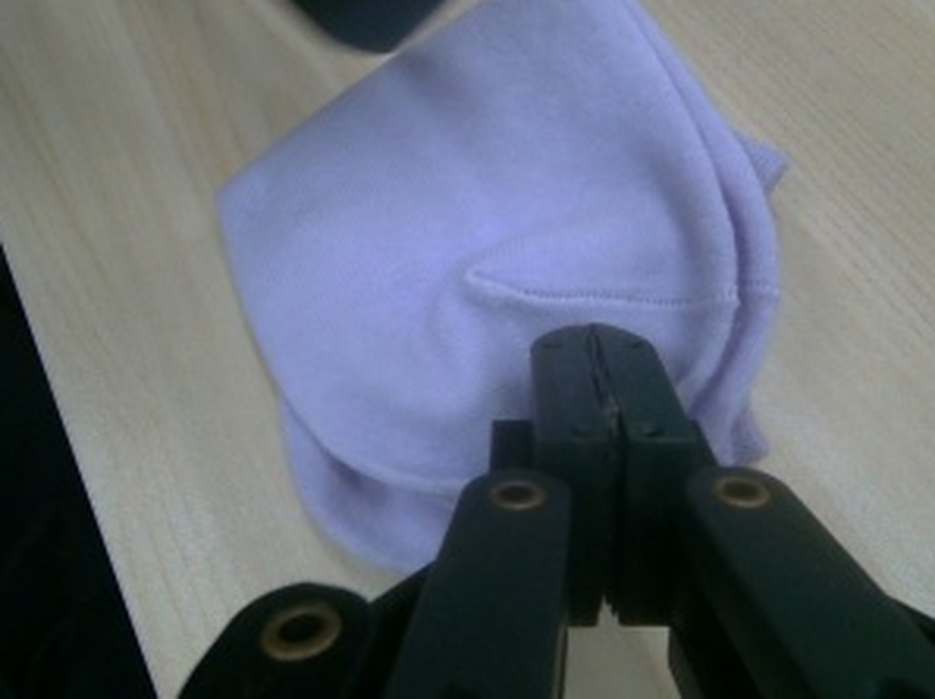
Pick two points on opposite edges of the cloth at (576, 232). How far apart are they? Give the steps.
Real size ≈ 10.7 cm
Edges: (255, 335), (784, 166)
Apparent size = sqrt((784 - 255)^2 + (335 - 166)^2) = 555 px
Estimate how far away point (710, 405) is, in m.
0.104
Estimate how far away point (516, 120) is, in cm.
12.8
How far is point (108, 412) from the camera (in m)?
0.131
